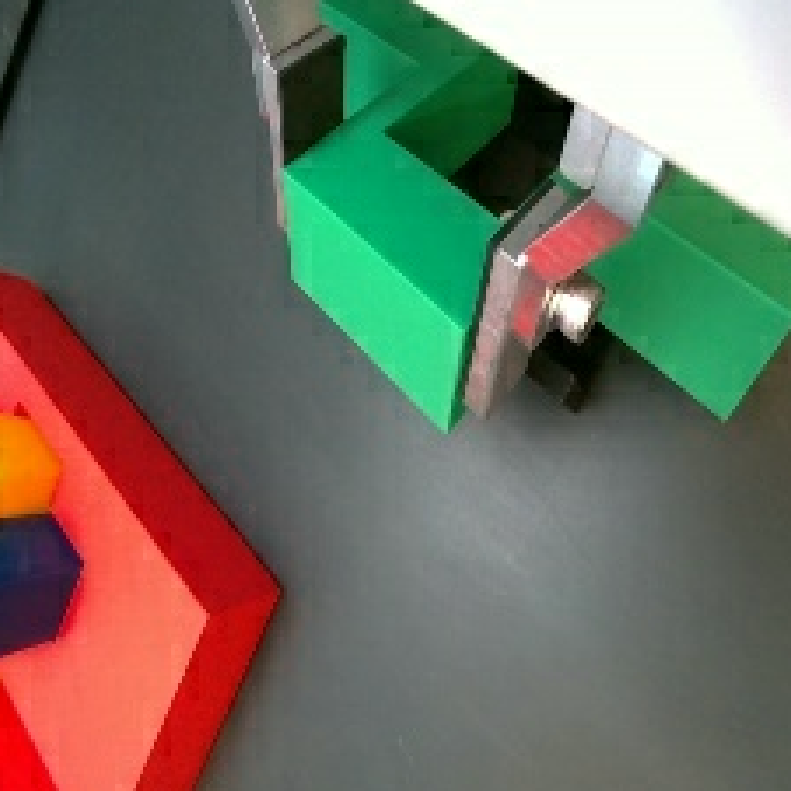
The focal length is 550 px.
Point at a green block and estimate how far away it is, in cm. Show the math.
Position in the image: (383, 239)
Endpoints: (283, 180), (493, 219)
Size in pixels = √((493 - 283)² + (219 - 180)²) = 214 px
Actual size ≈ 5.9 cm
Depth = focal length × actual size / size in pixels = 550 × 5.9 / 214 = 15.2 cm
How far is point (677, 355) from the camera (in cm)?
15.9
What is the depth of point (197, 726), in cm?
24.0
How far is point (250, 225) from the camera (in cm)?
27.7
